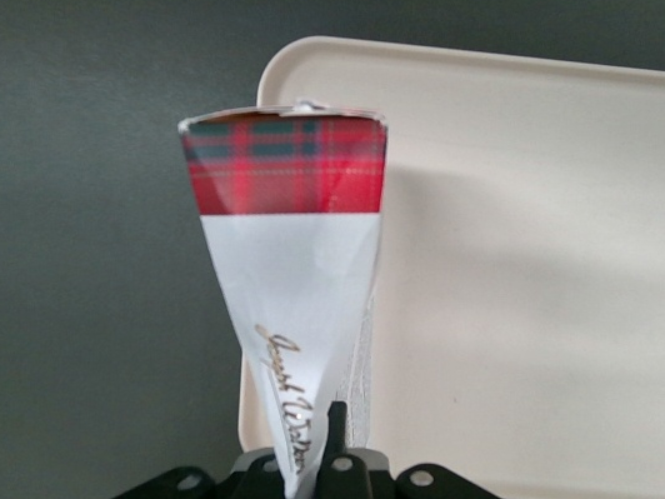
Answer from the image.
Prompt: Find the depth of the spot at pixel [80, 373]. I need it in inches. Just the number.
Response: 12.3

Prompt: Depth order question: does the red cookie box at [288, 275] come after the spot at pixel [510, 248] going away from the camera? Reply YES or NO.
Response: NO

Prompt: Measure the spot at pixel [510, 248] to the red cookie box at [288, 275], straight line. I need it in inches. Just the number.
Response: 8.2

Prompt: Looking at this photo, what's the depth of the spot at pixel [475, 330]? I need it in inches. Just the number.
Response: 11.5

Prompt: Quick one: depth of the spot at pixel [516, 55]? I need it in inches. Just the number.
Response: 10.7

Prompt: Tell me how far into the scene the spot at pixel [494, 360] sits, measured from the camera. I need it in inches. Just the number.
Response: 11.6

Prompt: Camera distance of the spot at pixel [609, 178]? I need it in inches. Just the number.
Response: 10.9

